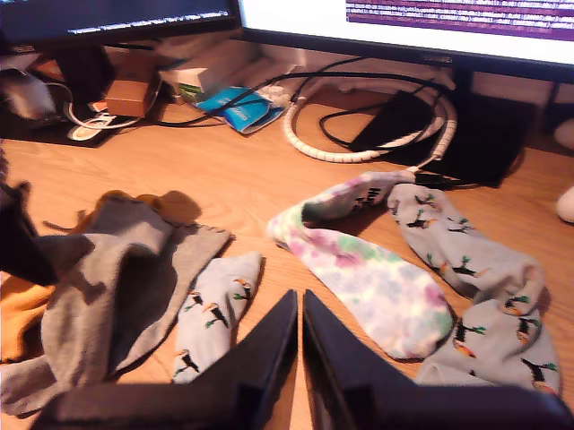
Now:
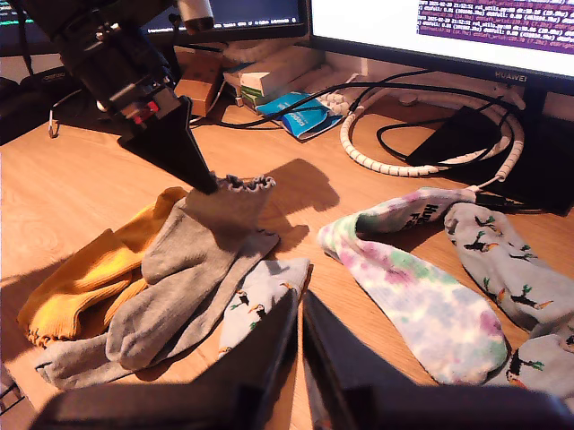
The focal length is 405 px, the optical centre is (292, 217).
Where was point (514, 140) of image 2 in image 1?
[448, 119]
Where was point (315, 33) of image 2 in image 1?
[247, 26]
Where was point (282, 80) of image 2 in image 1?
[221, 75]
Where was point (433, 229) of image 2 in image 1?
[378, 212]
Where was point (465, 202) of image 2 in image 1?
[406, 183]
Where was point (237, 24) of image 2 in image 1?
[167, 20]
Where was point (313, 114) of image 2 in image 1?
[255, 107]
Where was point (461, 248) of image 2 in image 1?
[404, 227]
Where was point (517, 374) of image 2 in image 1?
[462, 340]
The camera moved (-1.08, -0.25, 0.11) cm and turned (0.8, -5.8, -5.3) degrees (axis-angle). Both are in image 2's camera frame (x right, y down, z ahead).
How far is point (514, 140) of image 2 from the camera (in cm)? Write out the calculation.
In image 1: (448, 119)
Lens distortion: small
With the camera's turn undone = (448, 119) rotated by (-0.8, 5.8, 5.3) degrees = (505, 138)
Parallax in x = 505 - 514 = -9 px, too small to triangulate
Depth ~ 47.4 cm
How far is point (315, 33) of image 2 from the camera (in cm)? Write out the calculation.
In image 1: (247, 26)
Lens distortion: small
With the camera's turn undone = (247, 26) rotated by (-0.8, 5.8, 5.3) degrees = (306, 32)
Parallax in x = 306 - 315 = -9 px, too small to triangulate
Depth ~ 54.8 cm
